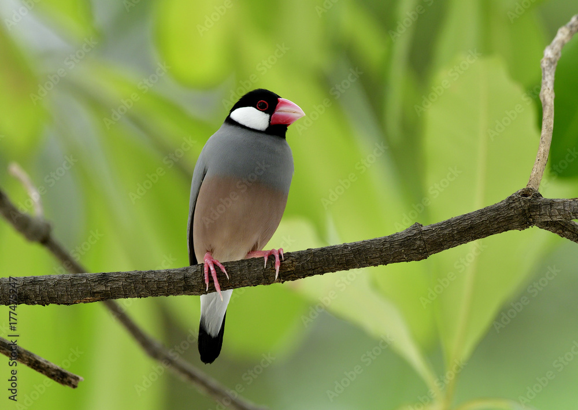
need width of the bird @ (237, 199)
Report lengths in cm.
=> about 4.8 centimeters
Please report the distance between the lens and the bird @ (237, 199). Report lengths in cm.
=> about 36.2 centimeters
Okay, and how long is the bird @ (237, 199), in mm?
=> about 138 millimeters
